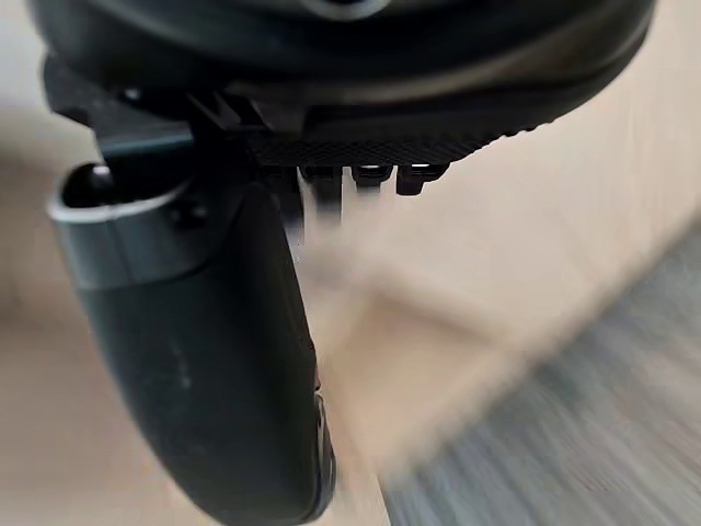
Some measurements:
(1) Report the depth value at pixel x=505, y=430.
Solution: Approximately 581 millimetres.
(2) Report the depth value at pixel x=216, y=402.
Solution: Approximately 60 millimetres.
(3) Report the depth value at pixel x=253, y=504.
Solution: Approximately 72 millimetres.
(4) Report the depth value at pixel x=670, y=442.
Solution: Approximately 433 millimetres.
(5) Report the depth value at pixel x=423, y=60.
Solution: Approximately 47 millimetres.
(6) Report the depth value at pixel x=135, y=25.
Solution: Approximately 43 millimetres.
